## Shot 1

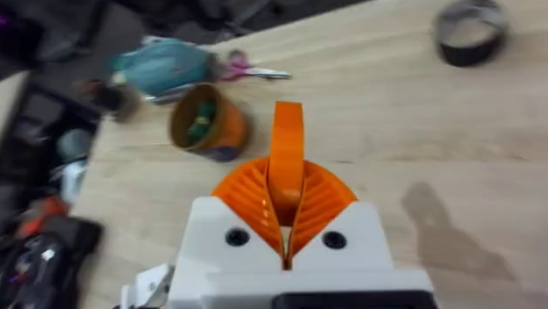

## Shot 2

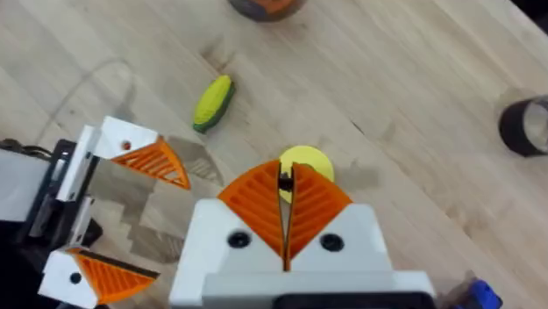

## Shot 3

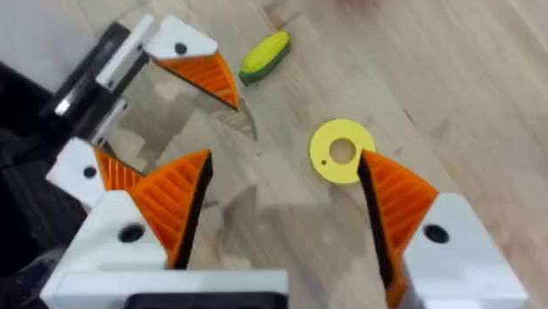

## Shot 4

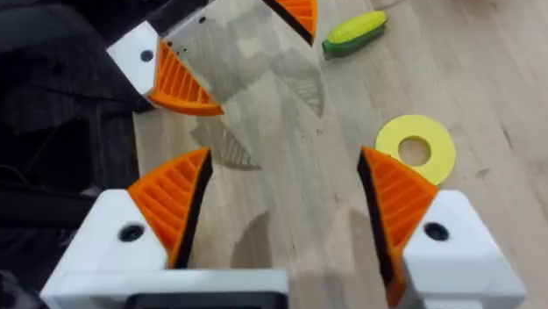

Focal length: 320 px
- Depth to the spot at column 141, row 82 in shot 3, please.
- Roughly 46.4 cm.
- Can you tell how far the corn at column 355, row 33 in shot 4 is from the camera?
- Roughly 39.9 cm from the viewpoint.
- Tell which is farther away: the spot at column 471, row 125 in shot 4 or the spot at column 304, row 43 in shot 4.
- It's the spot at column 304, row 43 in shot 4.
